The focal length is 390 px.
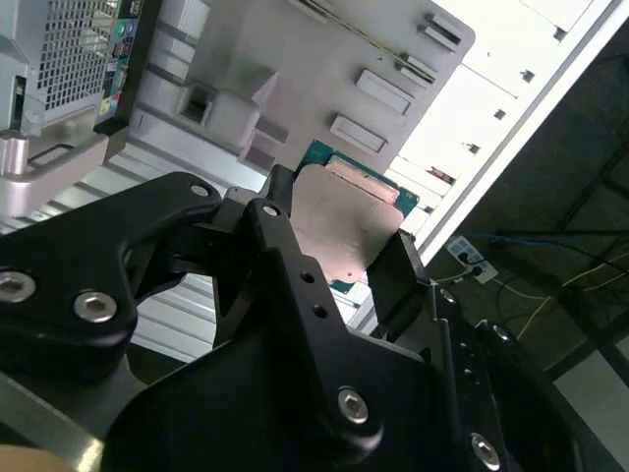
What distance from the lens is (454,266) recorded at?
143.6cm

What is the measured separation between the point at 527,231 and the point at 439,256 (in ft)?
0.980

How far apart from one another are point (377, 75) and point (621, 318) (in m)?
1.499

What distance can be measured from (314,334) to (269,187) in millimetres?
71

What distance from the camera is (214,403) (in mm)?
61

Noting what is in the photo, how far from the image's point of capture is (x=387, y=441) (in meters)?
0.067

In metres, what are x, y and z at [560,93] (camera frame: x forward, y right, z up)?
(0.366, 0.236, 0.132)

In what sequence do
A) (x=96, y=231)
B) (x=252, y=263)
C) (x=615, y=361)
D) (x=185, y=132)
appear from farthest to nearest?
(x=615, y=361) > (x=185, y=132) > (x=252, y=263) > (x=96, y=231)

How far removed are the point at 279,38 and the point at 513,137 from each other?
0.817 ft

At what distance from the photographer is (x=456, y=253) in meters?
1.392

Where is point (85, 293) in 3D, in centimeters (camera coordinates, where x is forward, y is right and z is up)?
(6.2, -3.7, -1.0)

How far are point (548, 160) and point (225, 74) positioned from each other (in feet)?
3.900

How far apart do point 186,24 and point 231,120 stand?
0.553 ft

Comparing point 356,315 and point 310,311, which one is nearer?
point 310,311

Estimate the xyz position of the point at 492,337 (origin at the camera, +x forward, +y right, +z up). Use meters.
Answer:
(0.109, 0.051, -0.030)

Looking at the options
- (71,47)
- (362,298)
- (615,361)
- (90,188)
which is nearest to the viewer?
(71,47)

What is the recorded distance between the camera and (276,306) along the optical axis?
81 millimetres

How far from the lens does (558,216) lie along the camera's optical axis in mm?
1302

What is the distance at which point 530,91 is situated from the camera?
1.209 feet

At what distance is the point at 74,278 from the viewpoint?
6.4 cm

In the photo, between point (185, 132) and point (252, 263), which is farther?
point (185, 132)

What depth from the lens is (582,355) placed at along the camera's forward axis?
160.1cm

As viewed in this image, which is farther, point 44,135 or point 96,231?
point 44,135
